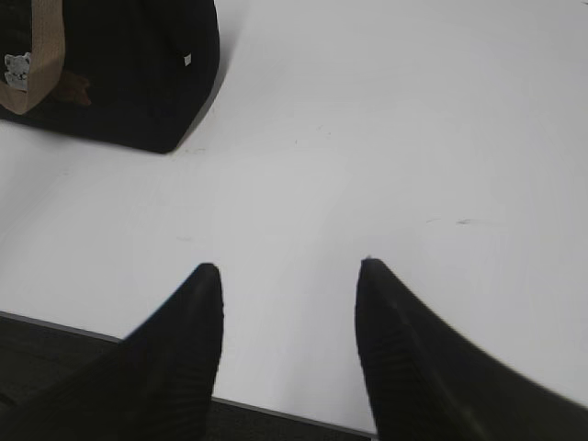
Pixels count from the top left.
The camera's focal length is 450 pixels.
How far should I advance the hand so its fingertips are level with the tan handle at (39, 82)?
33.2 cm
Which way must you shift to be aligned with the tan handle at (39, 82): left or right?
left
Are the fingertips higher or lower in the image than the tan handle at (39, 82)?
lower
